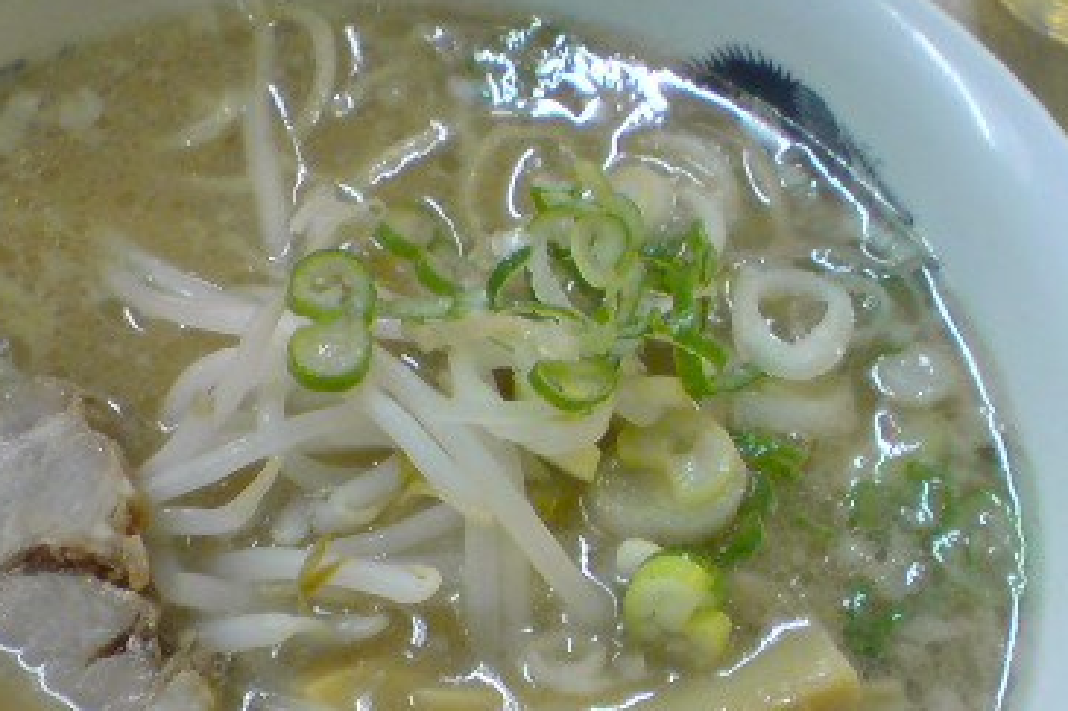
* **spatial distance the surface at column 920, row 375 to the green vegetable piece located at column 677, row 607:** 2.1 inches
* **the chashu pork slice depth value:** 12.4 inches
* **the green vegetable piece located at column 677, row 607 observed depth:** 12.0 inches
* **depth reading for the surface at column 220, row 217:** 13.7 inches
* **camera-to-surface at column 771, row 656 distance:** 12.2 inches
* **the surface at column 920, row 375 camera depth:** 13.0 inches
